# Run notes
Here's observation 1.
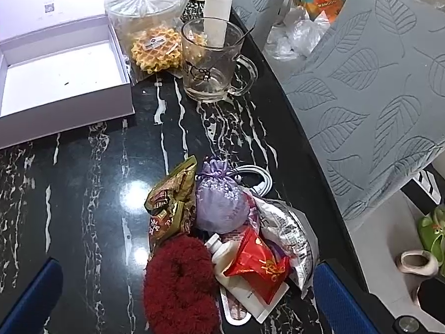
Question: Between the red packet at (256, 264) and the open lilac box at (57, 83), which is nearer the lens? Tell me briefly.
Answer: I'd say the red packet.

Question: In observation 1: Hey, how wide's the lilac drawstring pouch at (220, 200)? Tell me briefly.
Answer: Probably around 6 cm.

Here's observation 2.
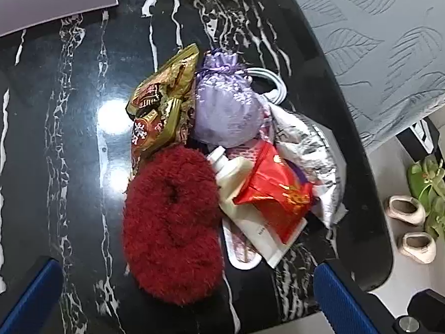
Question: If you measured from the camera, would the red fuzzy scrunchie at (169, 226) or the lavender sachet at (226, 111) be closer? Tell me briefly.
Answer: The red fuzzy scrunchie is nearer the lens.

